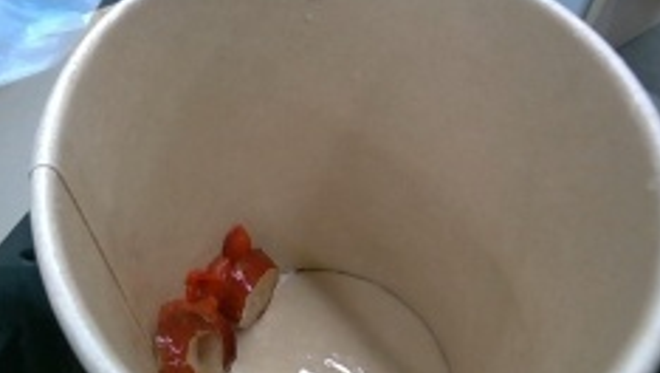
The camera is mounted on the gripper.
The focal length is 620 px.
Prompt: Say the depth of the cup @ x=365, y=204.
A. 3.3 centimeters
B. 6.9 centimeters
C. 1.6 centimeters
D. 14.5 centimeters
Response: D

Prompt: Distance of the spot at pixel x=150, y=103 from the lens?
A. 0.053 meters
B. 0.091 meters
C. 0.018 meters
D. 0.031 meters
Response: B

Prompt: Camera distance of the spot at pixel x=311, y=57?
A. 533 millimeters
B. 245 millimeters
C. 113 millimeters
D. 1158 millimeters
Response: C

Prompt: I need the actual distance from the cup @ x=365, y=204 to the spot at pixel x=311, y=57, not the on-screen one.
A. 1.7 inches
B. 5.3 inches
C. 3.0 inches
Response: A

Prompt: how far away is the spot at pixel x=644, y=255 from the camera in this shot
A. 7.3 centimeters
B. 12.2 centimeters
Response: A

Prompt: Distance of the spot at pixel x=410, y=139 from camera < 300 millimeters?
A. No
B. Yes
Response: B

